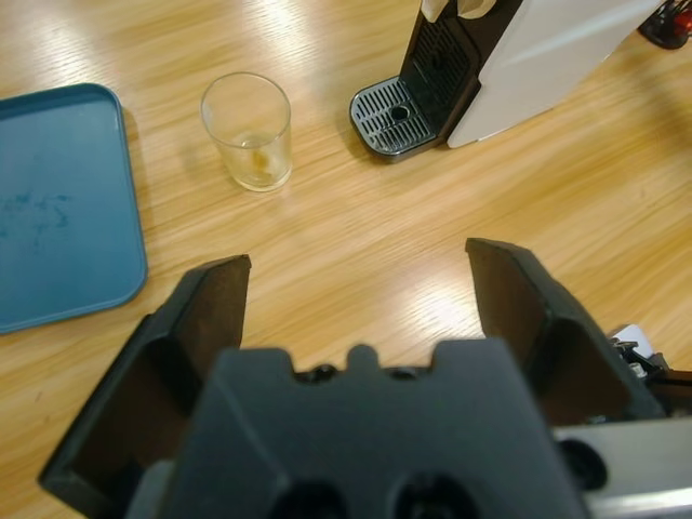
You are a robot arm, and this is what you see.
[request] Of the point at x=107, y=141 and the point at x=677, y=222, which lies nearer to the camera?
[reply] The point at x=107, y=141, by the look of it.
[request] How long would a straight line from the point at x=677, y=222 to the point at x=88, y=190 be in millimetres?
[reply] Looks like 675 millimeters.
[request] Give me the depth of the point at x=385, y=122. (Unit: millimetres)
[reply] Its depth is about 346 millimeters.
